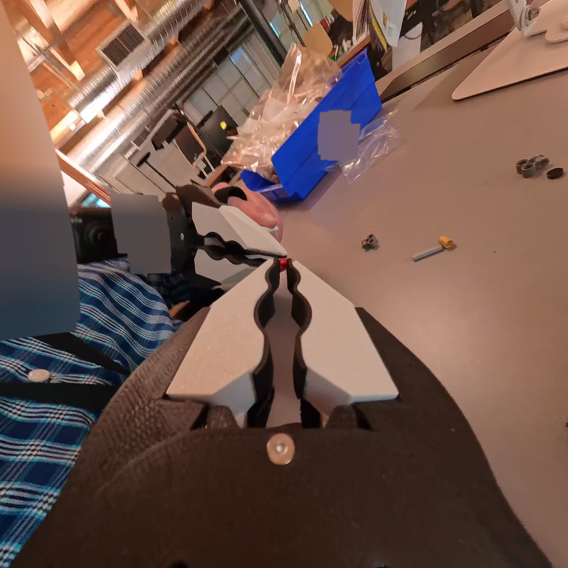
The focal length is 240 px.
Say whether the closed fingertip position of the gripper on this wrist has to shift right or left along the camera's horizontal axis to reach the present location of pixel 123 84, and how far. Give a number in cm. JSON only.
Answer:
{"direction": "left", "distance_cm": 250.8}

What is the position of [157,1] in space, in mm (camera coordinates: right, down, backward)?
(-1858, -4163, -3510)

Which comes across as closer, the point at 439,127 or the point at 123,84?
the point at 439,127

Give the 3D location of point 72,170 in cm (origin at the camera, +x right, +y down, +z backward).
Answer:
(-340.0, -183.0, -383.3)

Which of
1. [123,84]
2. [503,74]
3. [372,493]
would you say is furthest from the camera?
[123,84]

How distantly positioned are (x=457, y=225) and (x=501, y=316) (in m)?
0.092

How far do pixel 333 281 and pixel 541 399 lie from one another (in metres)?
0.177

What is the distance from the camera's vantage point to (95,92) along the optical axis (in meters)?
3.453

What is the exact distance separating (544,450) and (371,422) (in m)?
0.108

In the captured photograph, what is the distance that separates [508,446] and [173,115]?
2.205m

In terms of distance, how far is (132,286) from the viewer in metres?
0.309

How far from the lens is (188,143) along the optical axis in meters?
2.076

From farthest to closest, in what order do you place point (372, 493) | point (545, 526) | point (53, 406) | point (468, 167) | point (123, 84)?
point (123, 84) → point (468, 167) → point (53, 406) → point (545, 526) → point (372, 493)

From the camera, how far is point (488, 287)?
15.6cm

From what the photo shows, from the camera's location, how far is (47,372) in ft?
0.569

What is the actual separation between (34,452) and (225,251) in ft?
0.568

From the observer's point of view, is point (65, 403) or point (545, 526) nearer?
point (545, 526)

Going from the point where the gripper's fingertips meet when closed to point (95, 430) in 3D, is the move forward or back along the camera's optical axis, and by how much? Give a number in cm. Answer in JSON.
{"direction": "back", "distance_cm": 9.7}

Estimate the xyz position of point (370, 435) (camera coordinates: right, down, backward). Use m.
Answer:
(0.019, 0.033, -0.052)

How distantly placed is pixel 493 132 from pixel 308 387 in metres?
0.320

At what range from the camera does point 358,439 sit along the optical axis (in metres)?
0.051

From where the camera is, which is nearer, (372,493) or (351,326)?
(372,493)

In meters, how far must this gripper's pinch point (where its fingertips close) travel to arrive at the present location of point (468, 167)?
0.221

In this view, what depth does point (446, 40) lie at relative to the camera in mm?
486

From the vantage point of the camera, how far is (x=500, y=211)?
0.599ft

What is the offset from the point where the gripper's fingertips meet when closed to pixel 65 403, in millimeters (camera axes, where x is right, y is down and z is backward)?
(-153, 98, -14)

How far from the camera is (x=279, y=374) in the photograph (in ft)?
0.774
